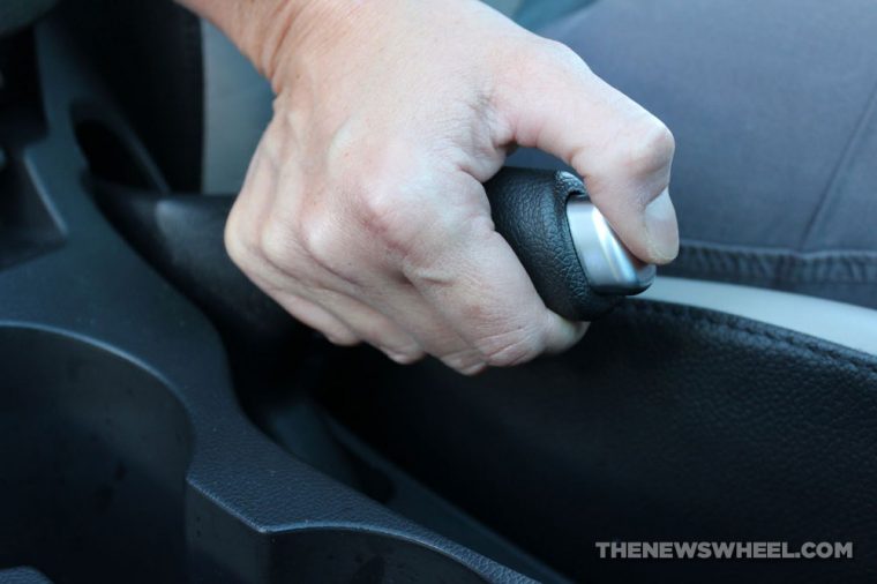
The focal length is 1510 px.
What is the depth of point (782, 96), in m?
0.446
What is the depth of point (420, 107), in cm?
39.5
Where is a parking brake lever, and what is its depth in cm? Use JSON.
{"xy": [515, 204], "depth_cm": 39.9}
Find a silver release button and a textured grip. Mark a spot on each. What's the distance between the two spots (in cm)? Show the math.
Silver release button: pixel (605, 252), depth: about 39.0 cm
Textured grip: pixel (546, 238), depth: about 39.4 cm
Offset in the image plane: about 1.5 cm
Depth offset = 39.4 - 39.0 = 0.4 cm
Straight-line distance = sqrt(offset in the image plane^2 + depth offset^2) = sqrt(1.5^2 + 0.4^2) = 1.6 cm
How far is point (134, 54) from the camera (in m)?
0.542
